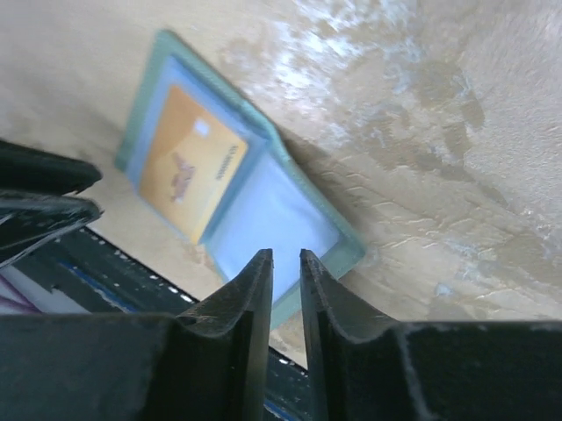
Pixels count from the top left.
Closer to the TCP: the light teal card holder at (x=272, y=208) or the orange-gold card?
The light teal card holder.

